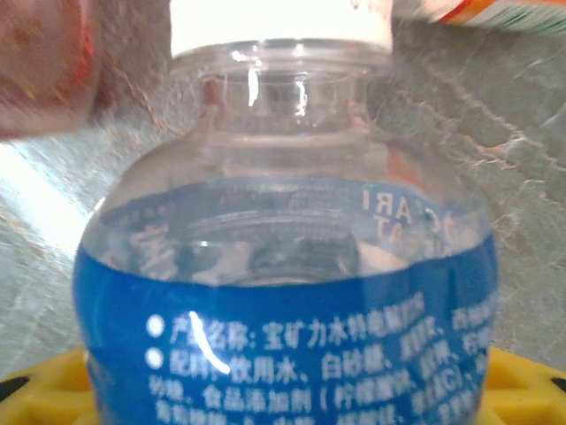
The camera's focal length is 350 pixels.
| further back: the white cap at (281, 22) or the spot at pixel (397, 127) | the spot at pixel (397, 127) |
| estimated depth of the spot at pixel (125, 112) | 96 mm |
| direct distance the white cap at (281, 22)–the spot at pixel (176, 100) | 41 mm |
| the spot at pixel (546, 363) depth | 134 mm |
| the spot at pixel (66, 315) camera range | 110 mm |
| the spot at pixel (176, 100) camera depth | 97 mm |
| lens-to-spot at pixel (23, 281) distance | 106 mm |
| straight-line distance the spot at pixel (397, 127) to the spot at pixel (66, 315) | 120 mm |
